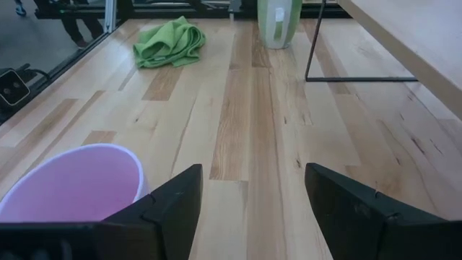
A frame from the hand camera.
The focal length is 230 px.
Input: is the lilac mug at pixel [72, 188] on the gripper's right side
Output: No
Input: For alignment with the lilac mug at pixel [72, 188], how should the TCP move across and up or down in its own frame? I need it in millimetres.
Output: Move 137 mm to the left and 52 mm down.
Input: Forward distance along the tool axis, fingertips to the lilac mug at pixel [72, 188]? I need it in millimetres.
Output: Looks like 61 mm.
